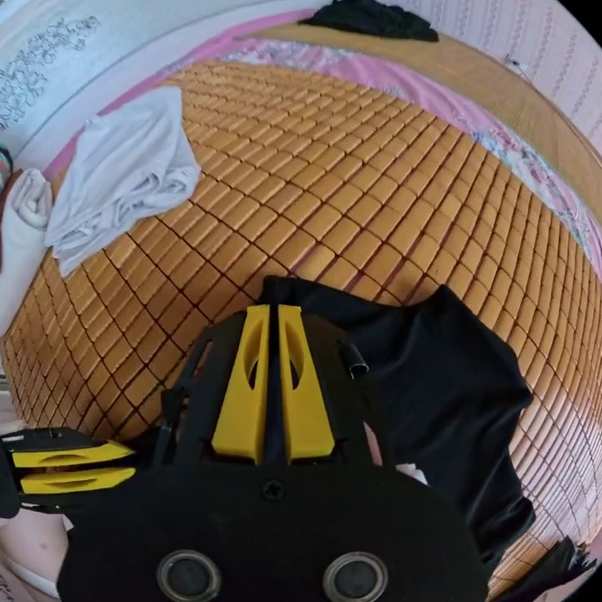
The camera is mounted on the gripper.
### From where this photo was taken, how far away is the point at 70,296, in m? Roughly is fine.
Around 0.28 m.

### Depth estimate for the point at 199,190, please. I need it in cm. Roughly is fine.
That's 31 cm.

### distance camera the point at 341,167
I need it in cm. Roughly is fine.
Roughly 30 cm from the viewpoint.

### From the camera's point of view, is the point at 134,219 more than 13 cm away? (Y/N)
Y

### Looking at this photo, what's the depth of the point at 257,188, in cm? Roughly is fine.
Around 30 cm.

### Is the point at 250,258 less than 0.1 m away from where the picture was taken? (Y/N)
N

